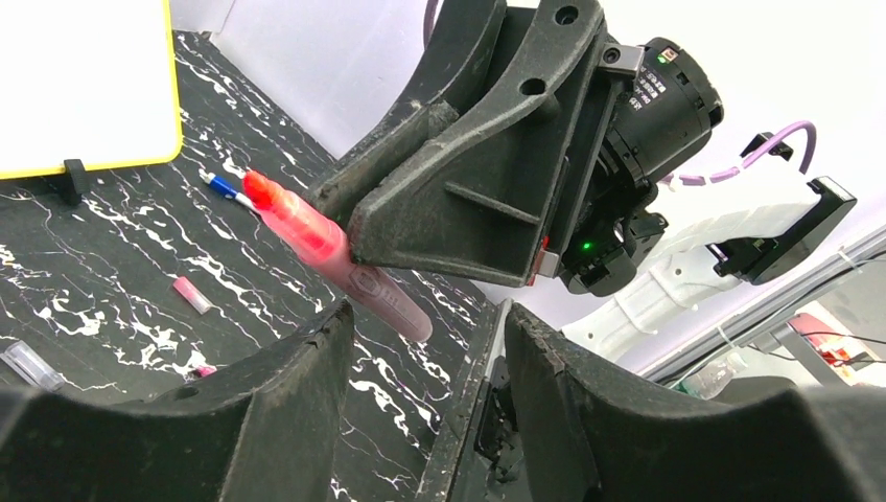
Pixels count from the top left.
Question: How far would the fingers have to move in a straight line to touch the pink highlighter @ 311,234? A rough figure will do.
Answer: 7 centimeters

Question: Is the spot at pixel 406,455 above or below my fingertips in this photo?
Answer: below

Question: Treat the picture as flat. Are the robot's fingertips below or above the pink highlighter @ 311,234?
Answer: below

